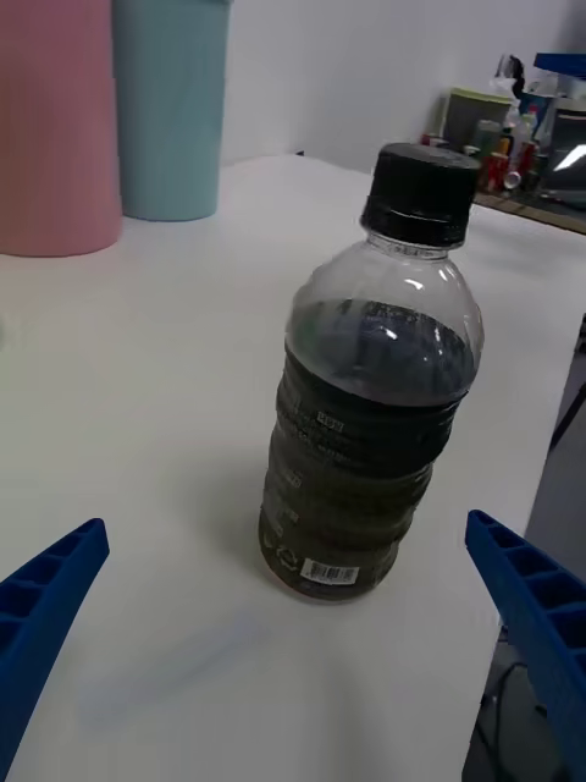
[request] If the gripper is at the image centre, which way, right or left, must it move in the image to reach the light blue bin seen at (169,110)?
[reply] left
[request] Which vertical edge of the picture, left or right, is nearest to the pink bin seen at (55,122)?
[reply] left
